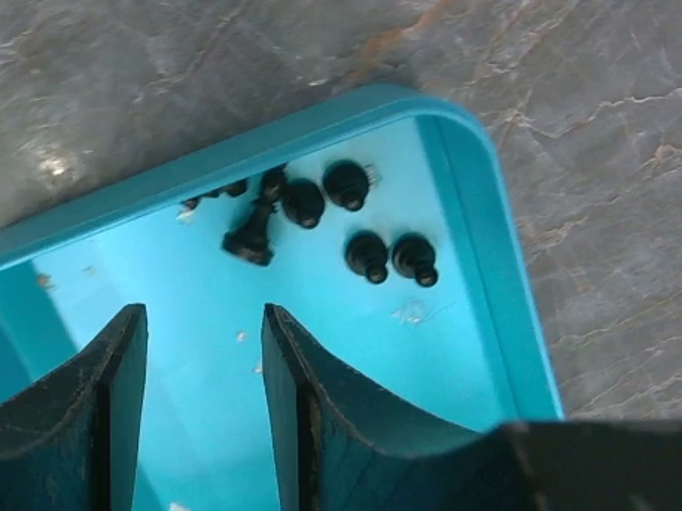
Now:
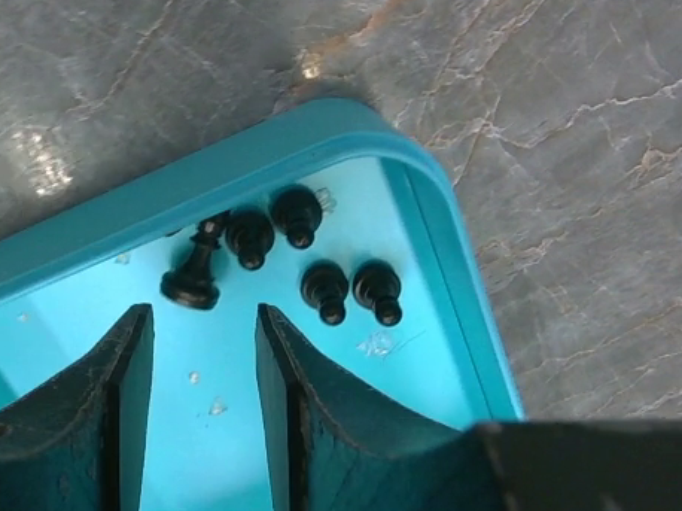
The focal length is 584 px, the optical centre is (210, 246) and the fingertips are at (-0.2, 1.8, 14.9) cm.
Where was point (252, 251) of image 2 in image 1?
[308, 211]
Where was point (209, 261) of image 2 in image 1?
[266, 223]
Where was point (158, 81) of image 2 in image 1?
[232, 61]
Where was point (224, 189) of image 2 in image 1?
[277, 150]
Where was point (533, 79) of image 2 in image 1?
[561, 76]
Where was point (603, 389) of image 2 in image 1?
[615, 368]
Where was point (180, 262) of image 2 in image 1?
[241, 223]
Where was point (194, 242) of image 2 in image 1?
[254, 205]
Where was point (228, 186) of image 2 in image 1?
[282, 147]
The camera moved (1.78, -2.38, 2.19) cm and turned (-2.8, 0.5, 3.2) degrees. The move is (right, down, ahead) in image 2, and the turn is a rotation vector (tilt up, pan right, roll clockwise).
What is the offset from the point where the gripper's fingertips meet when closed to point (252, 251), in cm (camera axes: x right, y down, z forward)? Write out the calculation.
Same point in image 1: (308, 211)
Lens distortion: small
Corrected for the turn = (308, 211) rotated by (2.8, -0.5, -3.2) degrees = (300, 177)
Parallax in y = 177 − 251 = -74 px
Pixels from centre = 177 − 246 = -69 px
Depth = (focal length × move down − pixels from centre × move ahead) ÷ parallax = (584 × (-2.38) − (-69) × 2.19) ÷ (-74) = (-1389.92 − (-151.11)) ÷ (-74) = -1238.81 ÷ (-74) = 16.7 cm
Right of the camera = (x − centre x) × depth ÷ focal length = (252 − 210) × 16.7 ÷ 584 = 1.2 cm
Down from the camera = (y − centre y) × depth ÷ focal length = (251 − 246) × 16.7 ÷ 584 = 0.1 cm
From the fingertips = (right, down, depth) − fingertips = (1.2, 0.1, 16.7) − (-0.2, 1.8, 14.9) = (1.4, -1.7, 1.8) cm
Would the fingertips close on that exact spot? no
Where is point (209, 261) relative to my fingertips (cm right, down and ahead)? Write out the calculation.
Same point in image 1: (266, 223)
Lens distortion: small
Corrected for the turn = (266, 223) rotated by (2.8, -0.5, -3.2) degrees = (259, 191)
Parallax in y = 191 − 261 = -70 px
Pixels from centre = 191 − 246 = -55 px
Depth = (focal length × move down − pixels from centre × move ahead) ÷ parallax = (584 × (-2.38) − (-55) × 2.19) ÷ (-70) = (-1389.92 − (-120.45)) ÷ (-70) = -1269.47 ÷ (-70) = 18.1 cm
Right of the camera = (x − centre x) × depth ÷ focal length = (209 − 210) × 18.1 ÷ 584 = 0.0 cm
Down from the camera = (y − centre y) × depth ÷ focal length = (261 − 246) × 18.1 ÷ 584 = 0.5 cm
From the fingertips = (right, down, depth) − fingertips = (0.0, 0.5, 18.1) − (-0.2, 1.8, 14.9) = (0.2, -1.3, 3.2) cm
Would the fingertips close on that exact spot? no
